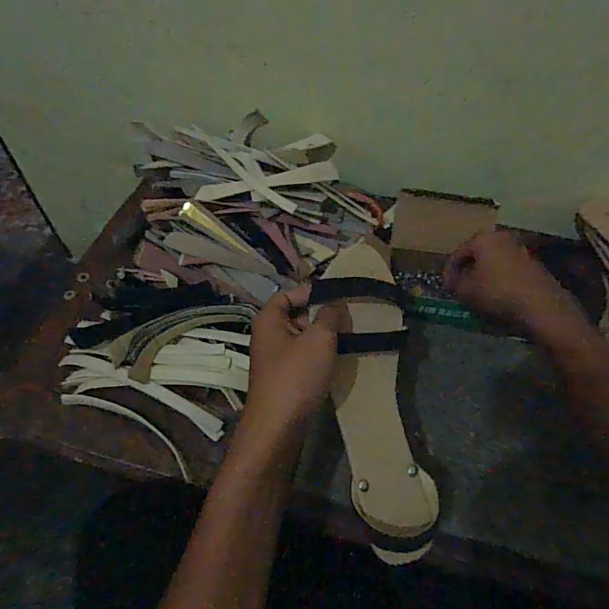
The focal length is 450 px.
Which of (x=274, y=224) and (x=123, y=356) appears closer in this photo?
(x=123, y=356)

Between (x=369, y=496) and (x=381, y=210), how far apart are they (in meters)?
0.400

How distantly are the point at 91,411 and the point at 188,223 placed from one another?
0.780ft

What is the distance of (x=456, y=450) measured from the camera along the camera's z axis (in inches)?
16.90

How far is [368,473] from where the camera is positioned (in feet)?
1.109

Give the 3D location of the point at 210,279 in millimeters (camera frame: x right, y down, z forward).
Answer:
(-108, -28, 511)

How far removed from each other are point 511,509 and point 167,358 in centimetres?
35.3

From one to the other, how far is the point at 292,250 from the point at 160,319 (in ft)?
0.555

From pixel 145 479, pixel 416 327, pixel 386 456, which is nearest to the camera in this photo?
pixel 386 456

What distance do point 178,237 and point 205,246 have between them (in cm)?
3.7

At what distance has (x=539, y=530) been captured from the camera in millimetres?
368

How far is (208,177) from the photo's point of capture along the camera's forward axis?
582 mm

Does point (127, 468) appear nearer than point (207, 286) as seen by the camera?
Yes

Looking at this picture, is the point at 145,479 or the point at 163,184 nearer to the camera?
the point at 145,479

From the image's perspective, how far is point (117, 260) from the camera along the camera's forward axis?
22.38 inches

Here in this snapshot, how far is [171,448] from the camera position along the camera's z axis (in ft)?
1.405

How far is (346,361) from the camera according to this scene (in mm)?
365

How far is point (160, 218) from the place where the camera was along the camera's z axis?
553mm

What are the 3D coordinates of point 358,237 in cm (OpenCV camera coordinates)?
(6.8, -8.4, 56.3)

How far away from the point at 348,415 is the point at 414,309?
19.9 cm

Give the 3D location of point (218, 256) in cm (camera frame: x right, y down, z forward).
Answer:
(-10.1, -5.6, 52.2)

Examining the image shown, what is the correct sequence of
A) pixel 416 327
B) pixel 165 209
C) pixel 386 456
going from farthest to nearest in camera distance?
pixel 165 209 > pixel 416 327 > pixel 386 456

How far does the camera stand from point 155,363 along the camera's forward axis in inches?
17.95
